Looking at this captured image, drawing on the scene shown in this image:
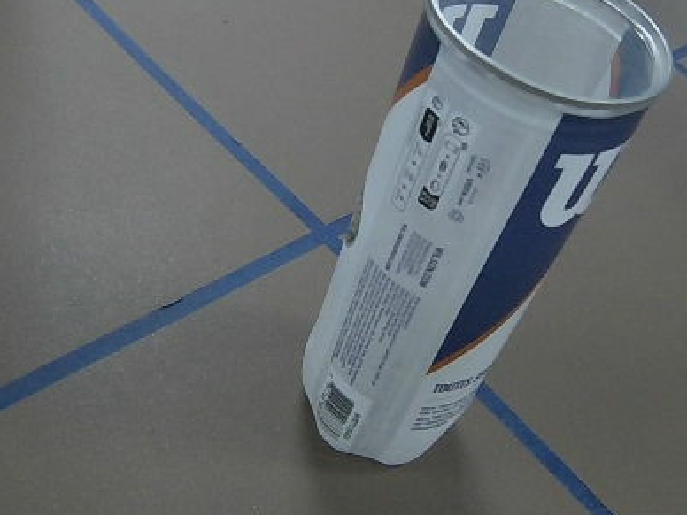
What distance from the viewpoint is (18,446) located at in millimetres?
338

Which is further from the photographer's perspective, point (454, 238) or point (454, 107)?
point (454, 238)

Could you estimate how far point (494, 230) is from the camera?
248 mm

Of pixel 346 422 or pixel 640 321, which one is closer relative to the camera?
pixel 346 422

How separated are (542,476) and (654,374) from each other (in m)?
0.10

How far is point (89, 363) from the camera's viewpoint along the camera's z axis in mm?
369

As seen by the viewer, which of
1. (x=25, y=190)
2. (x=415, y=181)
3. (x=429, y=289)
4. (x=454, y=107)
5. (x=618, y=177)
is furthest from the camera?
(x=618, y=177)

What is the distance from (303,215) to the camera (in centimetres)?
45.8

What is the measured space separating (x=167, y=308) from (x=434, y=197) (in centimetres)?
19.2

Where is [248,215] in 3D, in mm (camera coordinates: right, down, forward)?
(-51, -23, 449)

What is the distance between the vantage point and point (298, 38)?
0.57 m

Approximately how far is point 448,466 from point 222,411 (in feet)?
0.34

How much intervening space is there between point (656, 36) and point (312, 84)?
320 mm

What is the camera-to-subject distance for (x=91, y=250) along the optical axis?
410mm

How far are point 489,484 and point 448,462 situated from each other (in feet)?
0.07

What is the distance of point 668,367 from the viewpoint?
0.45m

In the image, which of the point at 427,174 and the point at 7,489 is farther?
the point at 7,489

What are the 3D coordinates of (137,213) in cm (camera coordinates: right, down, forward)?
(-10.7, -2.3, 43.2)

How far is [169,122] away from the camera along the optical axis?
0.48 m

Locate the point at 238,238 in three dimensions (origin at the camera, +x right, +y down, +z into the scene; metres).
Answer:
(-0.056, -0.010, 0.437)

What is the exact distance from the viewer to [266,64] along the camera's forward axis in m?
0.54

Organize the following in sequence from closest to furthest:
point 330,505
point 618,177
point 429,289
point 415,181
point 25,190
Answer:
point 415,181 < point 429,289 < point 330,505 < point 25,190 < point 618,177

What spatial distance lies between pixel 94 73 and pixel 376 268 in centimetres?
29.1
